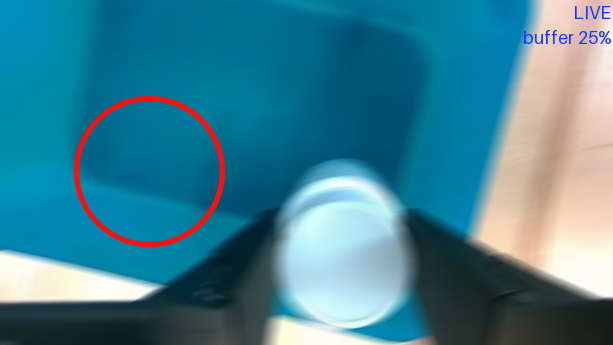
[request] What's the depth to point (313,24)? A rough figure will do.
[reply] About 172 mm
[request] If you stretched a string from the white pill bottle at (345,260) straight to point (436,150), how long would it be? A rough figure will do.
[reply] About 100 mm
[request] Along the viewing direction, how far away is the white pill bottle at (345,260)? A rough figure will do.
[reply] About 97 mm
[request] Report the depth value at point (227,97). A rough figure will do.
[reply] About 178 mm
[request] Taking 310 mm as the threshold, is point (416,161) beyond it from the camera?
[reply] Nope
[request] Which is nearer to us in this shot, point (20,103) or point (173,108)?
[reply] Point (20,103)
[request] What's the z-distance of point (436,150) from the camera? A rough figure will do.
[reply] About 174 mm
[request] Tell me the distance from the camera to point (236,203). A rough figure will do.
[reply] About 183 mm
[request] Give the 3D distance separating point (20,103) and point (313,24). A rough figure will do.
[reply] About 131 mm
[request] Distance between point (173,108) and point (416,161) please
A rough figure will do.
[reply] About 123 mm
